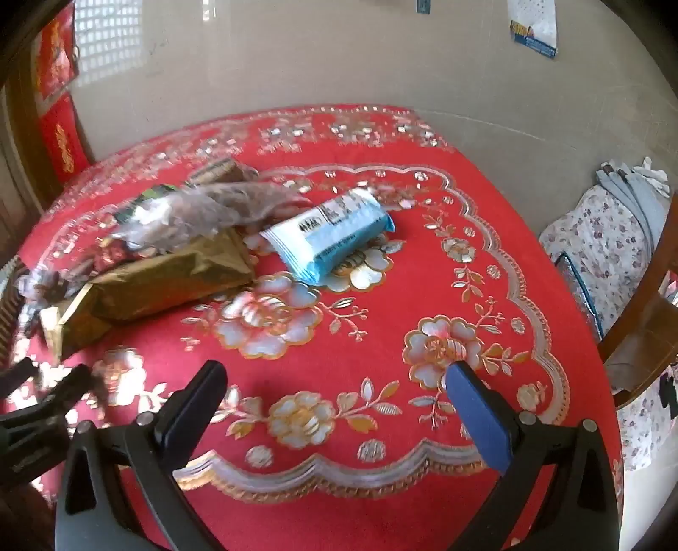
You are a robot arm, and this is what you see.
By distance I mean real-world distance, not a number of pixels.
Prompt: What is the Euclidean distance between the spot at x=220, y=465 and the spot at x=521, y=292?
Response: 21.2 cm.

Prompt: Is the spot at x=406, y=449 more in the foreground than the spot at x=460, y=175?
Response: Yes.

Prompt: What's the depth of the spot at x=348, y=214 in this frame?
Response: 15.6 cm.

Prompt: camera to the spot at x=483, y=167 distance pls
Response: 56.6 cm.

